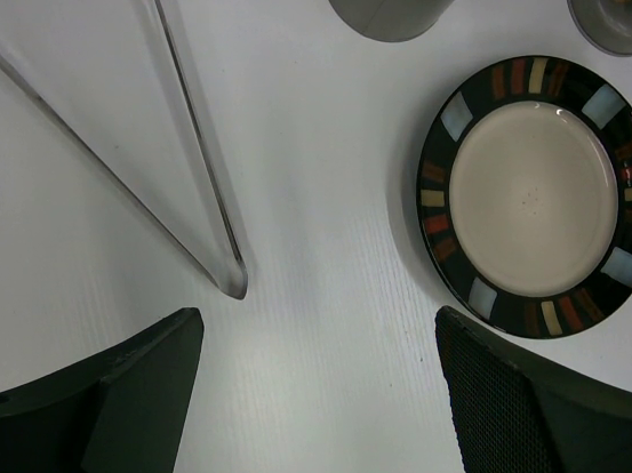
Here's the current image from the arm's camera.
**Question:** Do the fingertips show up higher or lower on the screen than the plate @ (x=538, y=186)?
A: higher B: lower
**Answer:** B

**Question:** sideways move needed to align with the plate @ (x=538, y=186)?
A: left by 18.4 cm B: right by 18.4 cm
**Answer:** B

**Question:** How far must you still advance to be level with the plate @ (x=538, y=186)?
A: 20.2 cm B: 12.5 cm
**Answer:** A

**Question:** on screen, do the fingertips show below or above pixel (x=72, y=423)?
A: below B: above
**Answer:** B

